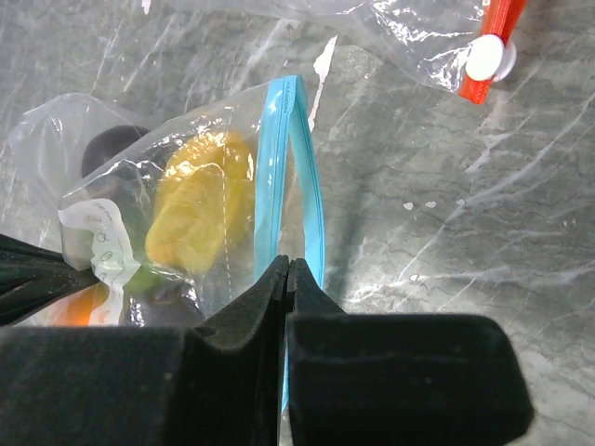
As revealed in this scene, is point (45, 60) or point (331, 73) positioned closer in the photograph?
point (331, 73)

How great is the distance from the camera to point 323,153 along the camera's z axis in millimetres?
204

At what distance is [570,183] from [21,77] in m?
0.539

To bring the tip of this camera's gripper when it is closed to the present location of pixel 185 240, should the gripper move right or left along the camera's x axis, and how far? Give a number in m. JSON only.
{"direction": "left", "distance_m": 0.061}

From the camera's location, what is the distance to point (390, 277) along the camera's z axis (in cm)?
18.7

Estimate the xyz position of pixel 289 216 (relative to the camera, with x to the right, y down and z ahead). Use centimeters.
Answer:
(-0.9, -0.2, 22.0)

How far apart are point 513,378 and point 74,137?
28.0 centimetres

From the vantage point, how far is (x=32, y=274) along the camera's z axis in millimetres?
240

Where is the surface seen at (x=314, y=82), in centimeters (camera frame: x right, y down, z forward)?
(0.6, -7.7, 20.3)

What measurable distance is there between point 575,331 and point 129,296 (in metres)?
0.233

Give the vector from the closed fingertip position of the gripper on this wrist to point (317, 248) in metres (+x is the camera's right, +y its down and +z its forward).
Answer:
(0.010, -0.002, 0.050)

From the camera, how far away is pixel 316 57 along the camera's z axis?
7.95 inches

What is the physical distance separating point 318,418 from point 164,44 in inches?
12.05

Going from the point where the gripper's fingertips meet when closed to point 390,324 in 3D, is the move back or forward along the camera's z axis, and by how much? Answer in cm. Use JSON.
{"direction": "back", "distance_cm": 11.5}

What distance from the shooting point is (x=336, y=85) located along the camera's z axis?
197mm

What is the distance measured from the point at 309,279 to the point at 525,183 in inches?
4.05

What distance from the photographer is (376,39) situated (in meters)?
0.181

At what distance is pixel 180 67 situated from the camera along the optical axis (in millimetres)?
265

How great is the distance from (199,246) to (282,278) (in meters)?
0.094

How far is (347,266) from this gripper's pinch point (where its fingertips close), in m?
0.058

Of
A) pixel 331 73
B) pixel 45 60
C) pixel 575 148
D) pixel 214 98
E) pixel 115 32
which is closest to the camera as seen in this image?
pixel 575 148

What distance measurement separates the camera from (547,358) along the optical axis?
0.494ft

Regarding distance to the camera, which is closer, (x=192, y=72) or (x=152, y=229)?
(x=152, y=229)

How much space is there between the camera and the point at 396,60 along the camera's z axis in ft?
0.577

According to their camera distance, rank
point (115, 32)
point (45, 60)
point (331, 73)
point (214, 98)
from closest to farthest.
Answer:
1. point (331, 73)
2. point (214, 98)
3. point (115, 32)
4. point (45, 60)

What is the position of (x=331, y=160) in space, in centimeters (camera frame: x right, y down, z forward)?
(1.5, -3.3, 20.1)
